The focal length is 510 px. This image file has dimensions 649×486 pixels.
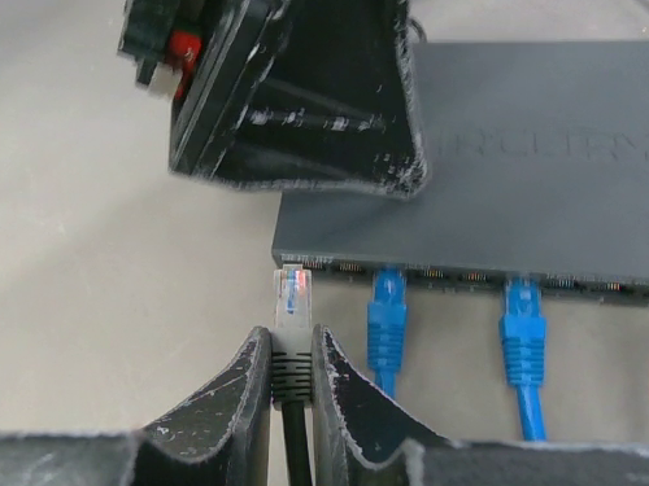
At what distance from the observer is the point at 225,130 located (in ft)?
0.391

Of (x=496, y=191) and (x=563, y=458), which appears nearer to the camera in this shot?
(x=563, y=458)

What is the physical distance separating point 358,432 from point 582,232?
126 millimetres

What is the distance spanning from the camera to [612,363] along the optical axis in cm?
17.2

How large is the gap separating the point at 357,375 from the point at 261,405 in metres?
0.022

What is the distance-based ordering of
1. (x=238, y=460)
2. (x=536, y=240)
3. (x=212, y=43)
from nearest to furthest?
(x=238, y=460) < (x=212, y=43) < (x=536, y=240)

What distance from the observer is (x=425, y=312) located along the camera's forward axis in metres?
0.187

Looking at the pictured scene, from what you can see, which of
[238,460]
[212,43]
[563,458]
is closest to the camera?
[563,458]

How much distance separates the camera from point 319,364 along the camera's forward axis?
11.2cm

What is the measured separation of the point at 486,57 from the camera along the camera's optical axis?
20.5 centimetres

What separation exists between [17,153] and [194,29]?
16.9 cm

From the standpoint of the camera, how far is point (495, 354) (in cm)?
17.8

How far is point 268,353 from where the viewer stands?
0.120 m

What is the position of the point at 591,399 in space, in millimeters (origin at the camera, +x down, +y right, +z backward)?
(52, 88, -167)

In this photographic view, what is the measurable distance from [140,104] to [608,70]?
0.206 metres

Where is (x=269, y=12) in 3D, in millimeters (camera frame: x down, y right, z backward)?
(-45, -11, -100)

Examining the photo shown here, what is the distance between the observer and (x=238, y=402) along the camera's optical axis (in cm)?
8.8

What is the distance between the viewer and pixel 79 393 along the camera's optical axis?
0.189m

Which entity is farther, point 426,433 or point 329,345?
point 329,345

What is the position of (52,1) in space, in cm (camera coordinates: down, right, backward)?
(-14.3, -16.2, -30.2)

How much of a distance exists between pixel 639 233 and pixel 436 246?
0.064m

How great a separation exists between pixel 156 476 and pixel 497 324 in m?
0.165
